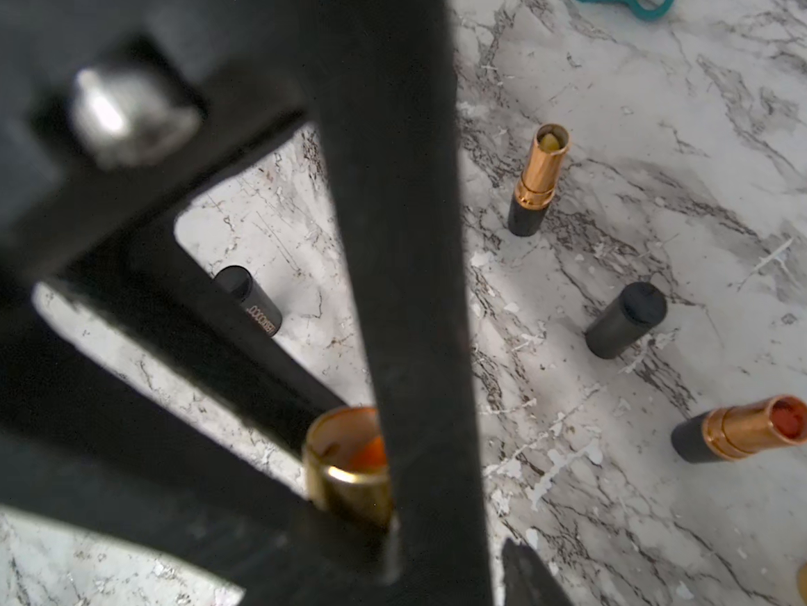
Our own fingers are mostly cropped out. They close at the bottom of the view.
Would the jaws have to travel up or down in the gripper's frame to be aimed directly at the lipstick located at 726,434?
Move the gripper down.

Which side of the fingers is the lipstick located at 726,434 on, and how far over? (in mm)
Around 131 millimeters to the right.

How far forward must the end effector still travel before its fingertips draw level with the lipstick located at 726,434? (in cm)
Estimated 8.3 centimeters.

